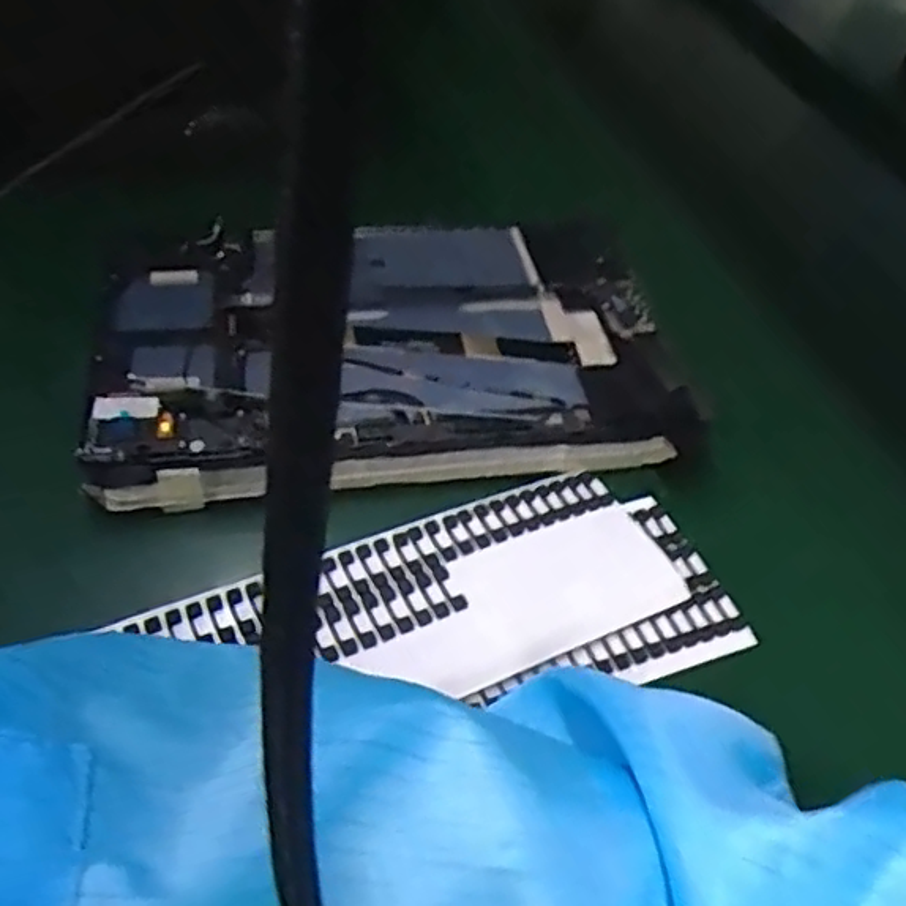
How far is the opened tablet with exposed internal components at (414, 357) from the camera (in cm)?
39.4
